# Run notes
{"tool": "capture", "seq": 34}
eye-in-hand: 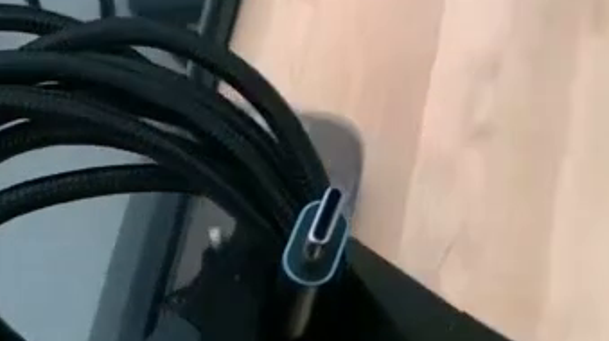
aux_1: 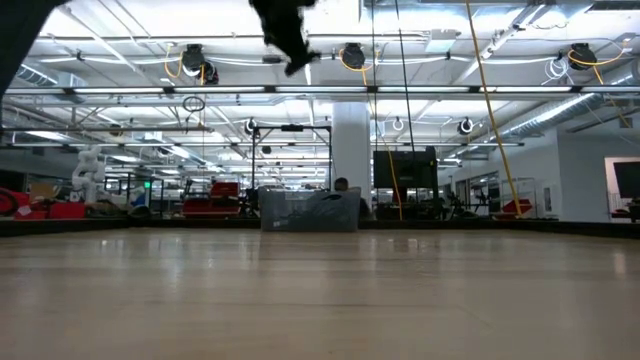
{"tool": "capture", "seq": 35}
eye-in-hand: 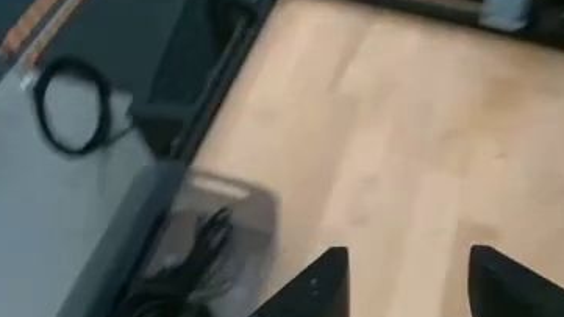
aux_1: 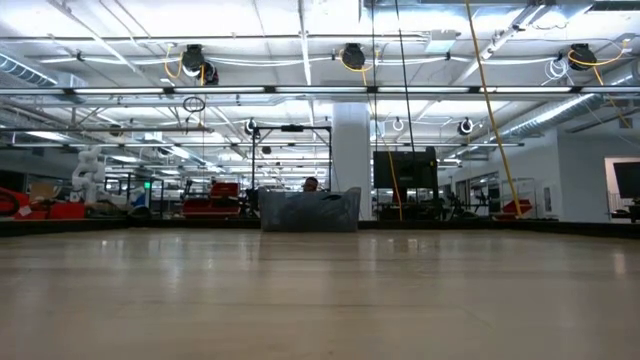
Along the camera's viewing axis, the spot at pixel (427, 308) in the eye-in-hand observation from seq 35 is 47.4 cm out.
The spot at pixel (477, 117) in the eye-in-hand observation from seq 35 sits 58.9 cm from the camera.
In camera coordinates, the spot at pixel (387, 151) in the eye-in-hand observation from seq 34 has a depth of 40.7 cm.
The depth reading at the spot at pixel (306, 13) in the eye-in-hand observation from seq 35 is 69.9 cm.
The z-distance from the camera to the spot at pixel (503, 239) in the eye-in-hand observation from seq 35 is 50.4 cm.
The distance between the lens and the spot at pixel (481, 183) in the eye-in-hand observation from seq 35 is 54.2 cm.
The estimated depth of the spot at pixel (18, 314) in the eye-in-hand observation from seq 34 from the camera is 136.6 cm.
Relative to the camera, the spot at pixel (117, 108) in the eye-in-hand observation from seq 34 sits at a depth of 9.3 cm.
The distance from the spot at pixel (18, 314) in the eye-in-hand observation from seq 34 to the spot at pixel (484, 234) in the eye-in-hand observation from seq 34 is 131.7 cm.
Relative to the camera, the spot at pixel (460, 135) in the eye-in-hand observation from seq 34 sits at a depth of 40.1 cm.
